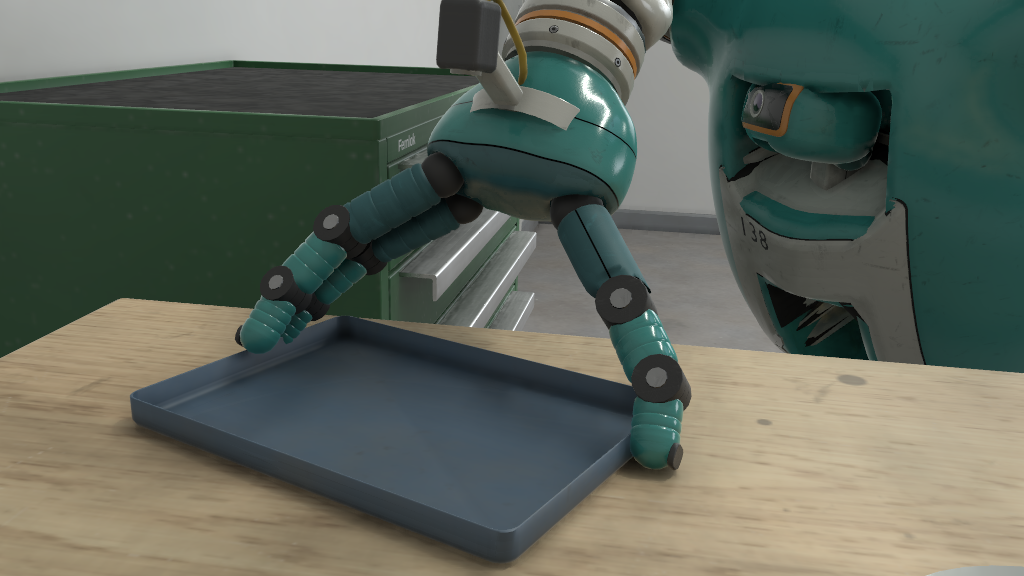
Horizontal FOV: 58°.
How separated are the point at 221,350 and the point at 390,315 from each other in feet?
1.189

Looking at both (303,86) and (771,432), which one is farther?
(303,86)

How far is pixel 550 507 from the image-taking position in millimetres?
277

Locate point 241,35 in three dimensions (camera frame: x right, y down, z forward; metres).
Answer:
(-0.428, -0.400, 1.463)

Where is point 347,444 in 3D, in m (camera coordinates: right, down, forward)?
(-0.059, 0.056, 0.334)

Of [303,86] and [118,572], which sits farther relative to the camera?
[303,86]

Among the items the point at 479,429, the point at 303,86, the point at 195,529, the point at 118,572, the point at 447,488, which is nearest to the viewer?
the point at 118,572

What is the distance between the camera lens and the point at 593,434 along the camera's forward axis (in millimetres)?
347

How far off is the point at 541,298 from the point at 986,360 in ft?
9.135

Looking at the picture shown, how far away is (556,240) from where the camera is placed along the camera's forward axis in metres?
4.467

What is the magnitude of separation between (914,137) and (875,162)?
0.107 m

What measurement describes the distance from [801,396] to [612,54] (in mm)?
164

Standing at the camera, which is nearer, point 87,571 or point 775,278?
point 87,571

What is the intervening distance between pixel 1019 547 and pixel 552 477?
0.145 metres

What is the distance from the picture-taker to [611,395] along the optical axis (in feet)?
1.213

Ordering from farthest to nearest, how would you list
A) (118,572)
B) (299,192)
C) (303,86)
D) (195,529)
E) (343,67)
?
1. (343,67)
2. (303,86)
3. (299,192)
4. (195,529)
5. (118,572)

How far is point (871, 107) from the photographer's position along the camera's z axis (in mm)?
764

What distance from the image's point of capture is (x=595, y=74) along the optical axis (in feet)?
1.255

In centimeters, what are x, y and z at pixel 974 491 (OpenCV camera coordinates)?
(15.7, 6.9, 31.4)

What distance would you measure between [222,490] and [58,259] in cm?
58.5

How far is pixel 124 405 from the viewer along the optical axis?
1.192 ft

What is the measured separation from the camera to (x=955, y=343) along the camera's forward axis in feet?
2.559

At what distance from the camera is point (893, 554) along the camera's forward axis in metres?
0.276
